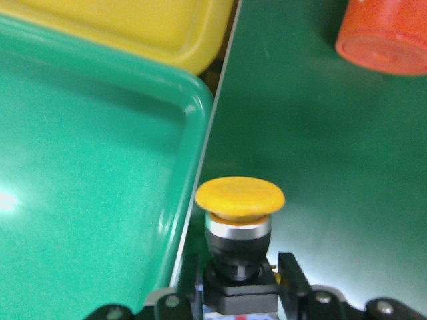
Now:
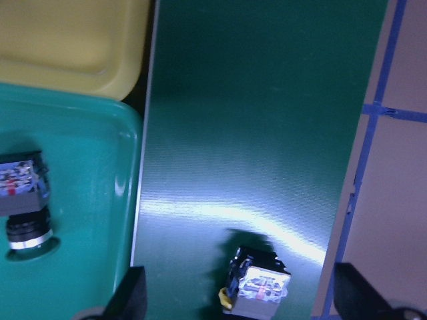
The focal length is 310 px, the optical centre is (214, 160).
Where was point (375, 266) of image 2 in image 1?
out of view
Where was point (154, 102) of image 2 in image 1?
[233, 63]
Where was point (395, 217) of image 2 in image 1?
out of view
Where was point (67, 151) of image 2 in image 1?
[127, 128]
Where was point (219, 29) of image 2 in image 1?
out of view
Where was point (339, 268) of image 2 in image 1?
on the gripper
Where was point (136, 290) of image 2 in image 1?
on the gripper
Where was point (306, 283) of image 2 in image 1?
out of view
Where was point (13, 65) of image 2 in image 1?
[97, 30]
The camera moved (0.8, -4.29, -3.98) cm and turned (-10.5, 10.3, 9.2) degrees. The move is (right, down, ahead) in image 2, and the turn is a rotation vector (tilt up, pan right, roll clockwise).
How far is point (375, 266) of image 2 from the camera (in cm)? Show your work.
In image 1: out of view, so can't triangulate
Estimated depth: about 36.3 cm
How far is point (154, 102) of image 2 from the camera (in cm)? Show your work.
In image 1: (233, 63)
Lens distortion: small
Without the rotation = (233, 63) rotated by (10.5, -10.3, -9.2) degrees = (154, -3)
Parallax in y = -3 - 102 = -105 px
Pixels from centre = -3 - 160 = -163 px
Depth = (focal length * move down - pixels from centre * move ahead) / parallax = (310 * (-4.29) - (-163) * (-3.98)) / (-105) = (-1329.9 - 648.74) / (-105) = -1978.64 / (-105) = 18.8 cm
